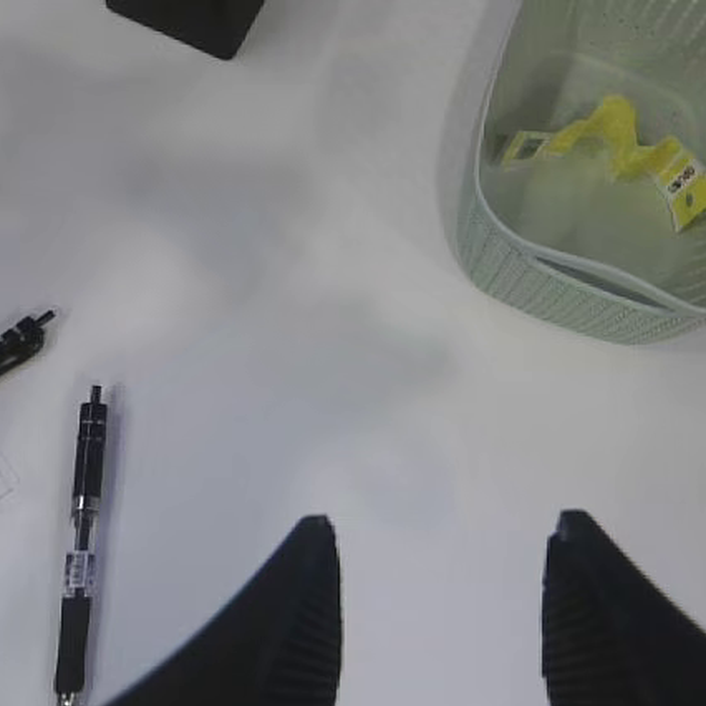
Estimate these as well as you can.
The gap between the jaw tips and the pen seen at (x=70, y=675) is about 28.8 cm.
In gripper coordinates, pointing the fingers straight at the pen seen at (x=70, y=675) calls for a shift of 15.1 cm to the left and 18.4 cm down.
